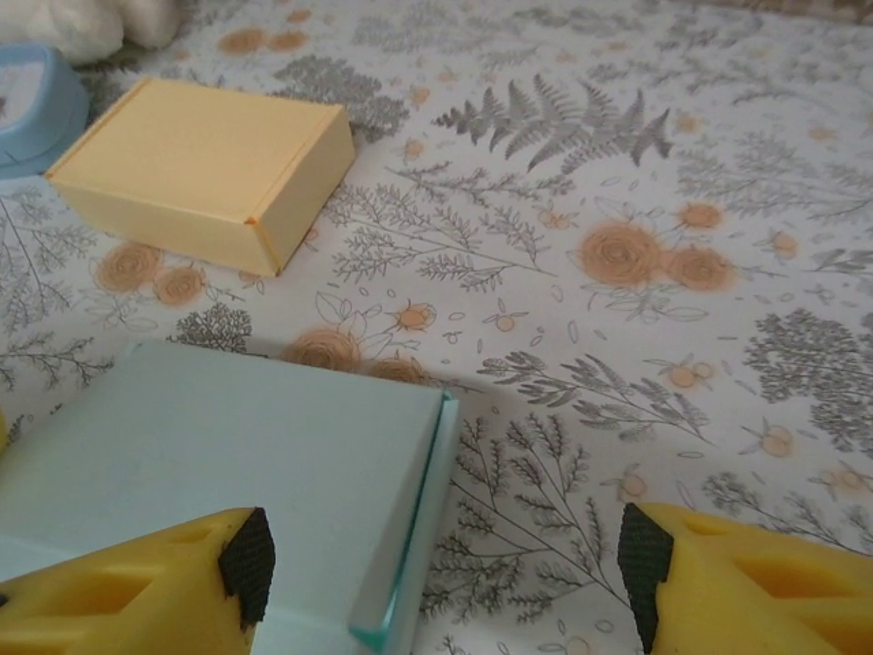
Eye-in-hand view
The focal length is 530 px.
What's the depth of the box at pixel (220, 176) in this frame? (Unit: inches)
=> 11.6in.
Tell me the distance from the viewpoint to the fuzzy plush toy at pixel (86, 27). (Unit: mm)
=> 374mm.
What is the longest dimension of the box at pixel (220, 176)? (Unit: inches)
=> 6.1in.
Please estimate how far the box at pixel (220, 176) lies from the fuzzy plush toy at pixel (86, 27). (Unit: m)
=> 0.198m.
